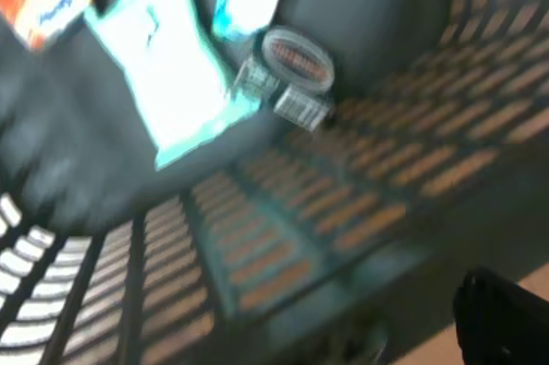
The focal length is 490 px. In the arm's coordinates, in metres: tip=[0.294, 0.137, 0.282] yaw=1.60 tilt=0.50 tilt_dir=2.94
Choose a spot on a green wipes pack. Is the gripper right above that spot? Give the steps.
Green wipes pack: pixel (148, 30)
Where the gripper would land: (172, 182)
Error right in the image ≈ -0.018 m
Error up in the image ≈ 0.103 m
Image right, in the arm's axes = (cos(yaw), sin(yaw)) = (cos(1.60), sin(1.60)) = (-0.029, 1.000)
Image up, in the arm's axes = (-sin(yaw), cos(yaw)) = (-1.000, -0.029)
Move = error right · image right + error up · image up = -0.018 · (-0.029, 1.000) + 0.103 · (-1.000, -0.029) = (-0.102, -0.021) m
New position = tip + move = (0.294, 0.137) + (-0.102, -0.021) = (0.192, 0.116) m
Length of the move = √((-0.102)² + (-0.021)²) = 0.104 m
Lined up (within 0.02 m)? 0.104 ≥ 0.02, so no
